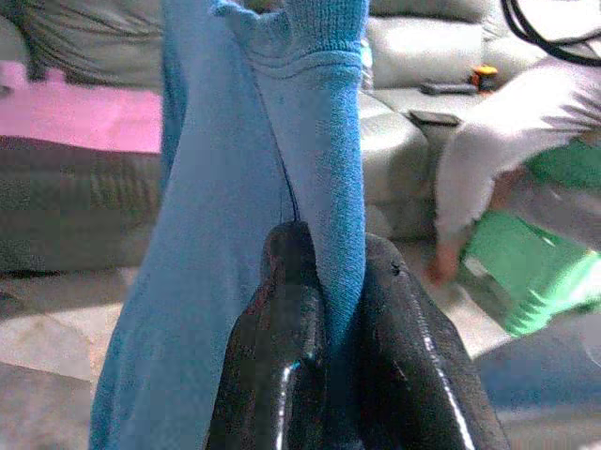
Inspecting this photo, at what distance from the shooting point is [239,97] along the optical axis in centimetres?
11.2

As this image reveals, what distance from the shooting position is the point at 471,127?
2.962 ft

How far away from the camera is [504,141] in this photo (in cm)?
87.3

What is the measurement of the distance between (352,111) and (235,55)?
5.9 centimetres

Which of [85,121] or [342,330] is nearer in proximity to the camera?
[342,330]

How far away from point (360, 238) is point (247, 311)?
0.024 m

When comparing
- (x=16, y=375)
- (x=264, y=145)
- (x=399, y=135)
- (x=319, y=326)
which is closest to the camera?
(x=319, y=326)

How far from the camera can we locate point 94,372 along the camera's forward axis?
0.840 m

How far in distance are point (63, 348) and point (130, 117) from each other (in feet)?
1.839

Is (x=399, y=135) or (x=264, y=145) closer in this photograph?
(x=264, y=145)

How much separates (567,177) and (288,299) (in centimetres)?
105.4

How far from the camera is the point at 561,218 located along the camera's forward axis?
90.7 centimetres

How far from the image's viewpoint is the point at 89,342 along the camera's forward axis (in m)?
0.886

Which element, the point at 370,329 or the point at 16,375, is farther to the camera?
the point at 16,375

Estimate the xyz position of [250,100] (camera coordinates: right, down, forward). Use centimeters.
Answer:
(-1.5, -3.5, 10.7)

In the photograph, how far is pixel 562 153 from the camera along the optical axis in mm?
895

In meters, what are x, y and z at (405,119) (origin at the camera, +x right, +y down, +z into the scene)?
(0.311, -0.320, 1.151)

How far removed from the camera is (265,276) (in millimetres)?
71

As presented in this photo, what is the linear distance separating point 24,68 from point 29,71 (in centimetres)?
1.6

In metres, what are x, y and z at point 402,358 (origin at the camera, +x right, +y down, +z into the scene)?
(0.015, 0.020, 0.057)

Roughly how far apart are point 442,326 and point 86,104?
3.500 ft

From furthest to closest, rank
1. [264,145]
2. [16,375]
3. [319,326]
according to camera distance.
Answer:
1. [16,375]
2. [264,145]
3. [319,326]

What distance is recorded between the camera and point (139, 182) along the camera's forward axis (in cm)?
83.7
